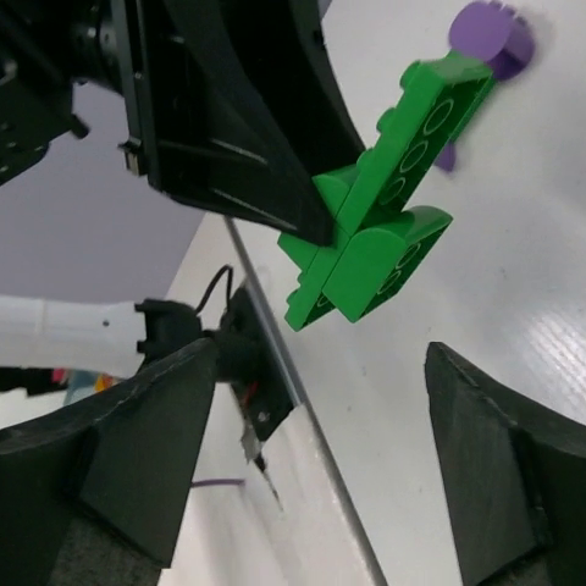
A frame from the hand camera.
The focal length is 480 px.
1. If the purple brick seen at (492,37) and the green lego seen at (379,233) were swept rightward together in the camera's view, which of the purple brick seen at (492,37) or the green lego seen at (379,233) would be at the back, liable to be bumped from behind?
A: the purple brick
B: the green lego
B
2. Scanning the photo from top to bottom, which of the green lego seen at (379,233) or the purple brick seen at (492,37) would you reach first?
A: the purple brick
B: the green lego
A
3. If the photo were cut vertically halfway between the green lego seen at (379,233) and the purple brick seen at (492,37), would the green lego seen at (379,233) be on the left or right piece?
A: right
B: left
B
